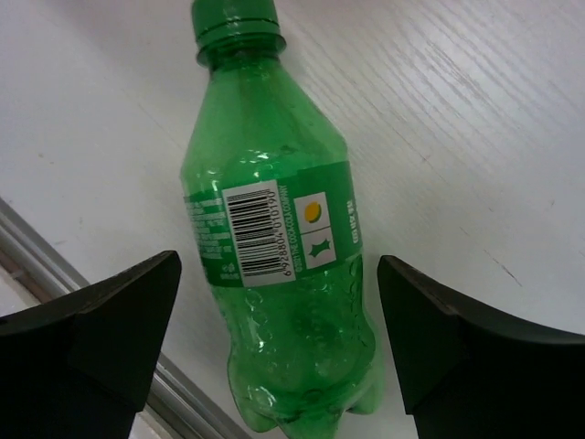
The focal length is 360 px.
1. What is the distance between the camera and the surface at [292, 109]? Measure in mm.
123
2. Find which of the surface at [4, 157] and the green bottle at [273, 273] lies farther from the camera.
surface at [4, 157]
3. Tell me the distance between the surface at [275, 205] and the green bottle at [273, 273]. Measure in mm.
22
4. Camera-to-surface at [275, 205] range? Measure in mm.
113
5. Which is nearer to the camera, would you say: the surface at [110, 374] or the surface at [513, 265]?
surface at [110, 374]
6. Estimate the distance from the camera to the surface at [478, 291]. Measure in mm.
156
